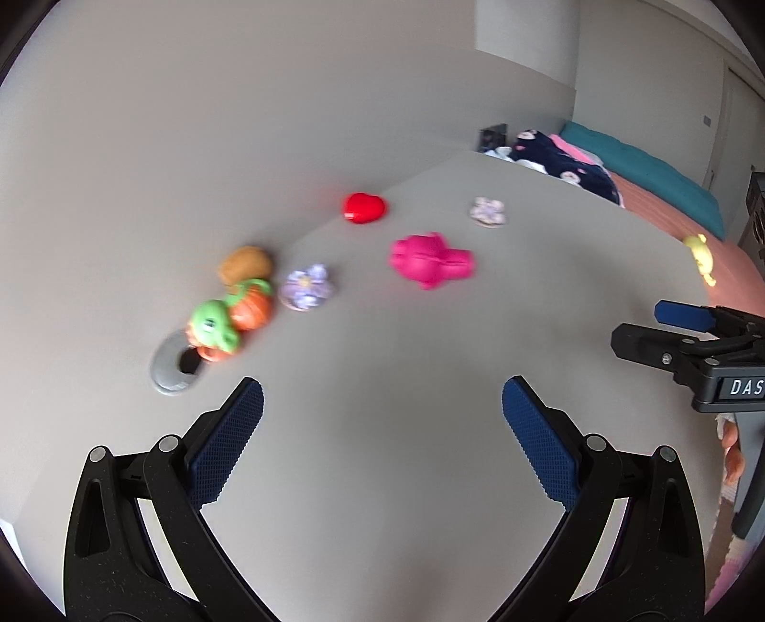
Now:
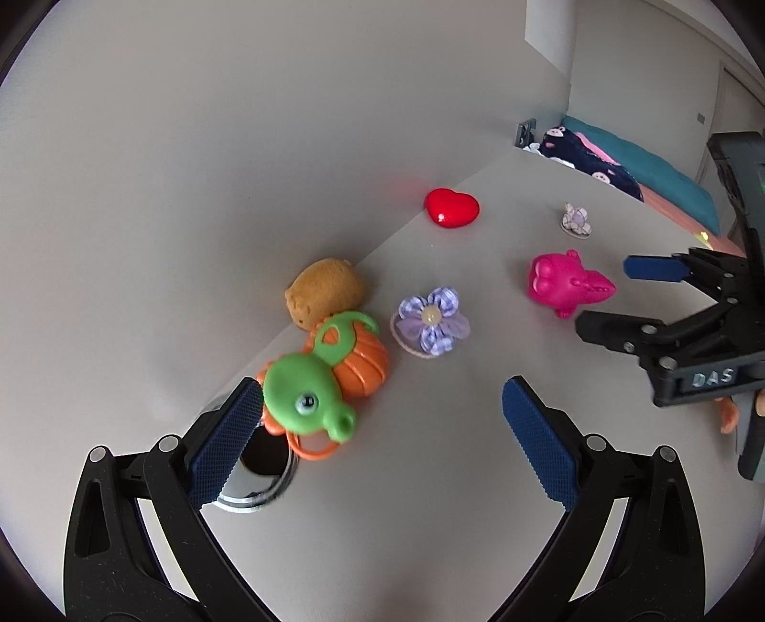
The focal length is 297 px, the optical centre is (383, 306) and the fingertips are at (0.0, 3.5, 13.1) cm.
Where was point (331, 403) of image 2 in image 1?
[222, 327]
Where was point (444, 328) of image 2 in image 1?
[310, 290]
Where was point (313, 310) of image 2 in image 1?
[233, 277]
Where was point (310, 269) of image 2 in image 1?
[235, 252]
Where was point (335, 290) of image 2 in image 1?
[248, 265]
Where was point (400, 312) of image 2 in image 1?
[287, 280]
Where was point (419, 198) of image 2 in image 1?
[338, 201]
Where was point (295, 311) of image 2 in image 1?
[223, 278]
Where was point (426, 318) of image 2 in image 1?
[300, 284]
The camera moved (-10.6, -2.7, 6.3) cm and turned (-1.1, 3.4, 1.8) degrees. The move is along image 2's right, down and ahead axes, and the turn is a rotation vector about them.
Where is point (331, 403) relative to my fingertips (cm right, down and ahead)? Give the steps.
Match in image 1: (222, 327)
Lens distortion: too large to triangulate
Estimated depth ~ 12.2 cm
Right of the camera ~ -2.3 cm
Down from the camera ~ 4.2 cm
Offset = (right, down, depth) - fingertips = (-2.3, 4.2, 12.2) - (0.0, 3.5, 13.1) = (-2.3, 0.7, -0.9) cm
If I closed now, would that point be between the fingertips? maybe
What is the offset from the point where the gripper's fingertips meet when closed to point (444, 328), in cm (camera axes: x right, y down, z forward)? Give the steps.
Match in image 1: (310, 290)
Lens distortion: small
Corrected for the turn = (310, 290) rotated by (1.1, -3.4, -1.8) degrees = (290, 287)
Parallax in x = 290 - 444 = -154 px
Pixels from centre = 290 - 383 = -93 px
Depth = (focal length * move right - pixels from centre * move ahead) / parallax = (297 * (-10.6) - (-93) * 6.3) / (-154) = (-3148.2 - (-585.9)) / (-154) = -2562.3 / (-154) = 16.6 cm
Right of the camera = (x - centre x) * depth / focal length = (444 - 383) * 16.6 / 297 = 3.4 cm
Down from the camera = (y - centre y) * depth / focal length = (328 - 306) * 16.6 / 297 = 1.2 cm
Offset = (right, down, depth) - fingertips = (3.4, 1.2, 16.6) - (0.0, 3.5, 13.1) = (3.4, -2.3, 3.5) cm
If I closed now, would that point be between the fingertips? no
